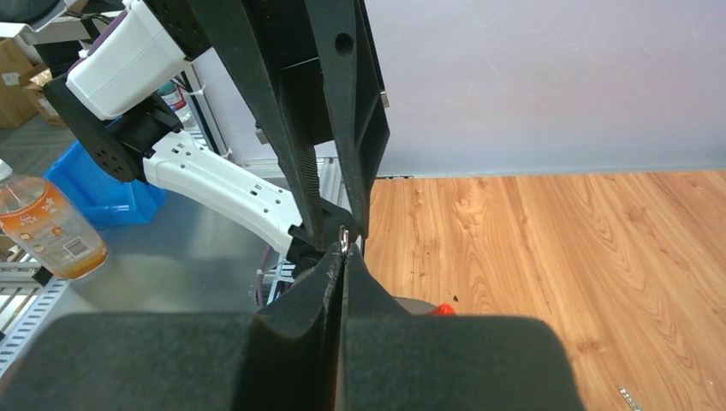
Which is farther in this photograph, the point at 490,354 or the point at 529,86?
the point at 529,86

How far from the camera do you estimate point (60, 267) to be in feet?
1.826

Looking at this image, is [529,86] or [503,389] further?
[529,86]

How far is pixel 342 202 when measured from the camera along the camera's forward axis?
0.665 m

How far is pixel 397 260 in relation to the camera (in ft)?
1.841

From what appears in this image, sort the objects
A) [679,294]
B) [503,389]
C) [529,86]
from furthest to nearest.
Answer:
1. [529,86]
2. [679,294]
3. [503,389]

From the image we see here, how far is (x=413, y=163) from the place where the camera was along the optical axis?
0.741 m

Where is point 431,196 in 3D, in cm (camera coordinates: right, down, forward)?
(12.7, -1.2, 65.6)

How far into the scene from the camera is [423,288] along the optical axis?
1.713 feet

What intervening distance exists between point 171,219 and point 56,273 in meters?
0.182

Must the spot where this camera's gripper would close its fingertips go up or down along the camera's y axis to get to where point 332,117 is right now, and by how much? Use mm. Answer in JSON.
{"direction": "up", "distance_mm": 55}

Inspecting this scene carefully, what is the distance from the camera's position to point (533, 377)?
0.030 m

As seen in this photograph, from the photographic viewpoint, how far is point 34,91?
8.640 feet

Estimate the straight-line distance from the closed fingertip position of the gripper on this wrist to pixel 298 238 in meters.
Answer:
0.271

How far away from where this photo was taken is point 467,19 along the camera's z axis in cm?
55.6

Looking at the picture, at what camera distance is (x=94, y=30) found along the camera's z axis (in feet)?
1.883

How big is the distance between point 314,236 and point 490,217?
1.652ft

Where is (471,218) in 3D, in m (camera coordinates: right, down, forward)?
(0.184, 0.025, 0.608)

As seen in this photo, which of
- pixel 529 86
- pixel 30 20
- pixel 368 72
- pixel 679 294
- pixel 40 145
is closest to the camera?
pixel 368 72

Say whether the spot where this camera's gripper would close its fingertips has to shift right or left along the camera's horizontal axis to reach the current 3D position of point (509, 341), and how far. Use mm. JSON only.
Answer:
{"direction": "right", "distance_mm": 19}

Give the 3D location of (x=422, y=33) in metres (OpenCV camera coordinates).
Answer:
(0.098, -0.266, 0.575)

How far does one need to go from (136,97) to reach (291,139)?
274 mm

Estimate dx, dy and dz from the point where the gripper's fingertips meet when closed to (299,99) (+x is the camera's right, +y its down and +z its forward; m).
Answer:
(-0.025, -0.072, 0.038)

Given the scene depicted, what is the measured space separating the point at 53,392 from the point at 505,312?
52.1cm

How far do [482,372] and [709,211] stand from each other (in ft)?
2.503

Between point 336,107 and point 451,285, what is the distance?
0.424 m

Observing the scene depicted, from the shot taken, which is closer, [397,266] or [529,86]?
[397,266]
